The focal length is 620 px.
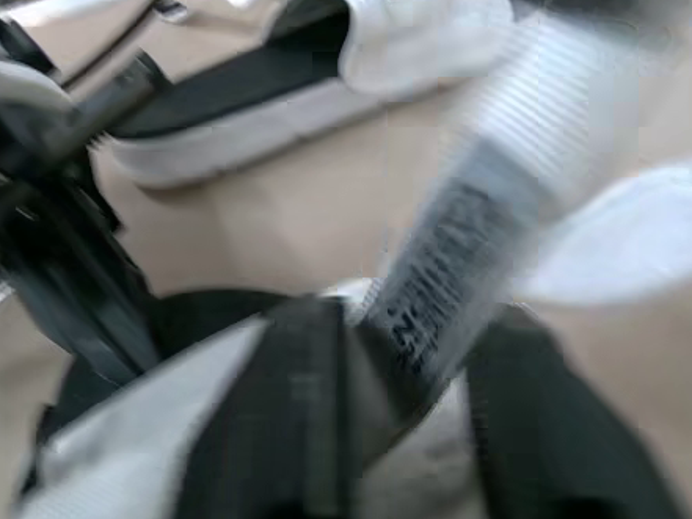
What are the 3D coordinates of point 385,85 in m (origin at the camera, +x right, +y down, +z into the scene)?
(0.020, -0.088, 0.310)

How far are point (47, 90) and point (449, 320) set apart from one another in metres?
0.17

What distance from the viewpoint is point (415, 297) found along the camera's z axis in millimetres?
78

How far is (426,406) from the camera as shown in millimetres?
76

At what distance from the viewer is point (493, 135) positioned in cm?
6.9

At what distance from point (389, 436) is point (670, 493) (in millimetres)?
30

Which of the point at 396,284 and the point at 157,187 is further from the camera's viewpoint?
the point at 157,187

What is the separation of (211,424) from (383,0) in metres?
0.26

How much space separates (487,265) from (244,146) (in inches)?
9.18

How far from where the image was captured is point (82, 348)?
0.536 ft

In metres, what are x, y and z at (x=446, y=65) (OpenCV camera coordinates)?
(0.053, -0.103, 0.322)

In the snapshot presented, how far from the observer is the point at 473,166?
0.232ft

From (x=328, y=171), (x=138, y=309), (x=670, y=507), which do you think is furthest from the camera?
(x=328, y=171)

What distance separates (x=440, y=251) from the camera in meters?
0.07

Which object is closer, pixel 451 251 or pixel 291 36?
pixel 451 251

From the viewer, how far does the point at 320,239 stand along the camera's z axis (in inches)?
9.61

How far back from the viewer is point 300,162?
0.956 feet

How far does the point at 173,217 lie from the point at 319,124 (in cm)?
8.5

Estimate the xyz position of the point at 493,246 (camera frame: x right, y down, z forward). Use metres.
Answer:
(0.017, -0.001, 0.071)

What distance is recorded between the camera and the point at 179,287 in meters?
0.23

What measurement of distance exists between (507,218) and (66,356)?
18.6 centimetres

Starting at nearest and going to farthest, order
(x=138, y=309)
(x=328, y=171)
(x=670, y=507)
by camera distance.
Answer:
1. (x=670, y=507)
2. (x=138, y=309)
3. (x=328, y=171)

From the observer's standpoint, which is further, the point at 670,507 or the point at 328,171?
the point at 328,171
